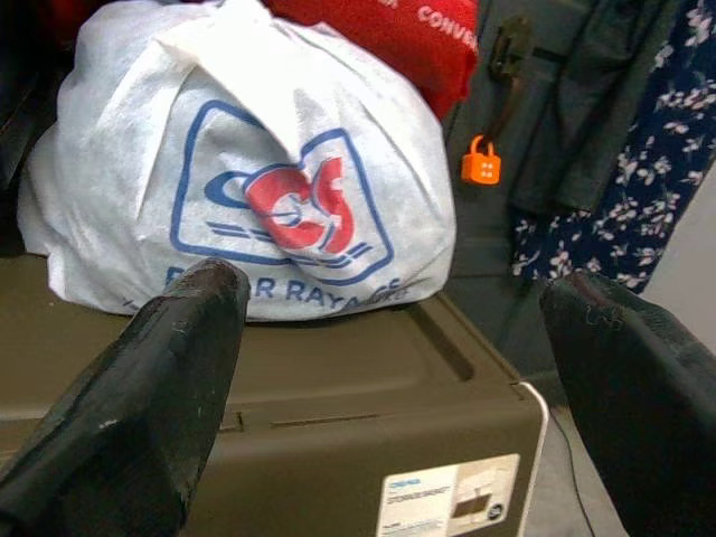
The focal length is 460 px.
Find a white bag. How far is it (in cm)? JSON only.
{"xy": [241, 168], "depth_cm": 29.1}
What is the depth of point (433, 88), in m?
0.421
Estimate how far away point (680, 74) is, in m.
0.859
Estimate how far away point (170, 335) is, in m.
0.067
